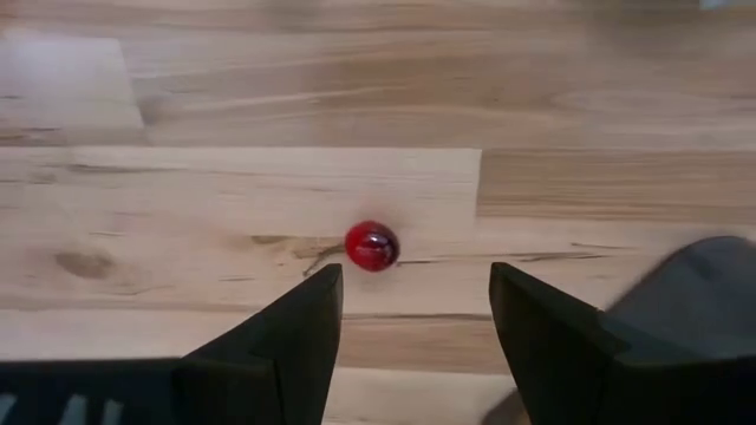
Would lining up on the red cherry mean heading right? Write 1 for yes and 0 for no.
0
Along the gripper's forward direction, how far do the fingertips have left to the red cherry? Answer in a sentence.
The remaining forward travel before the fingers are even with the red cherry is 5.3 cm.
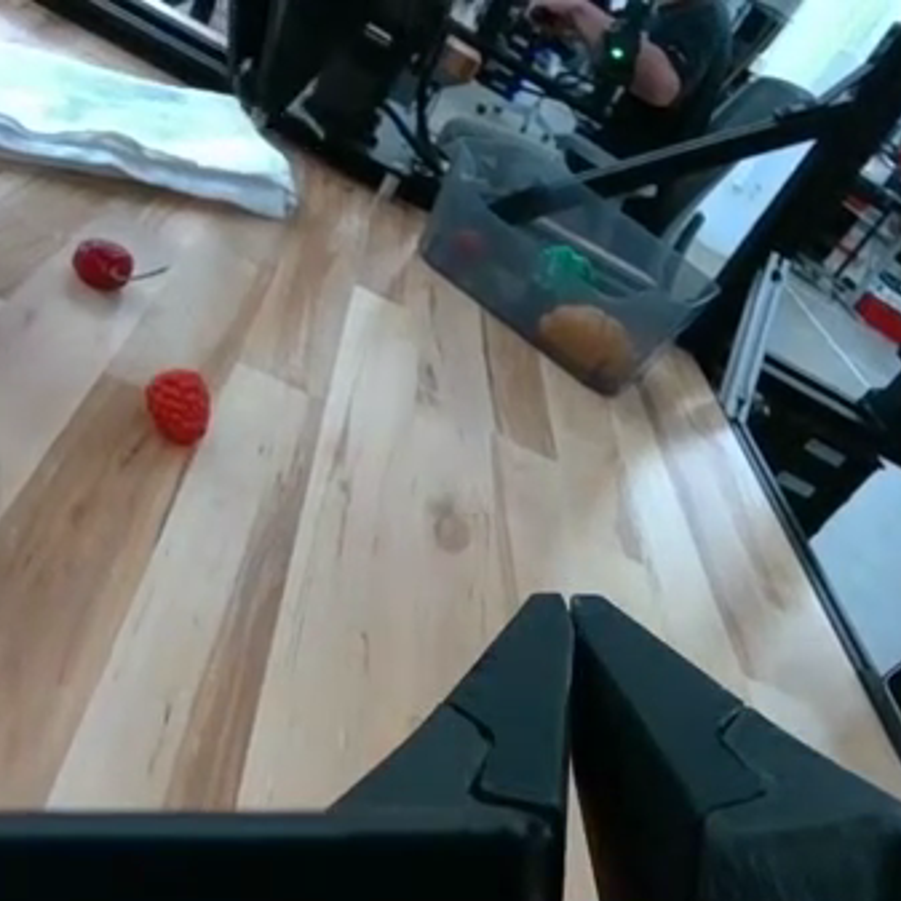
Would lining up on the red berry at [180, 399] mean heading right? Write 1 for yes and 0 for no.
0
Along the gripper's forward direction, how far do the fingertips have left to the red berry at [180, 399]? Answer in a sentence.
The remaining forward travel before the fingers are even with the red berry at [180, 399] is 21.7 cm.
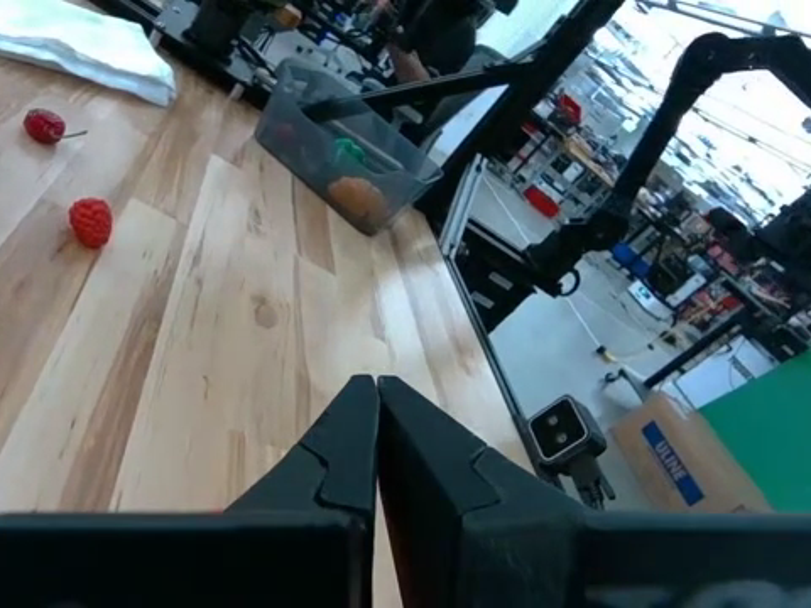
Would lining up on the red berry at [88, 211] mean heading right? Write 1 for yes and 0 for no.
0
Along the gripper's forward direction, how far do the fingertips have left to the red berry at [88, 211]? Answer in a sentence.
The remaining forward travel before the fingers are even with the red berry at [88, 211] is 21.2 cm.
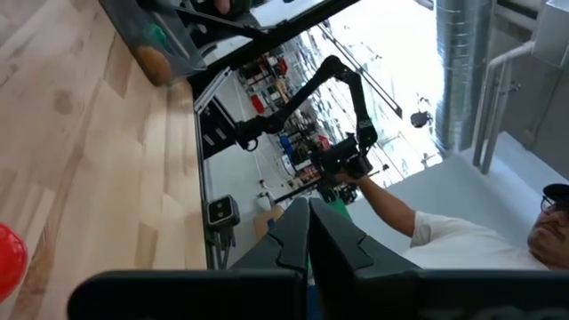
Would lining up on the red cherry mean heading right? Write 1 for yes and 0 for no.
0
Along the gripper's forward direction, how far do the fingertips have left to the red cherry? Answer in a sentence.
The remaining forward travel before the fingers are even with the red cherry is 3.9 cm.
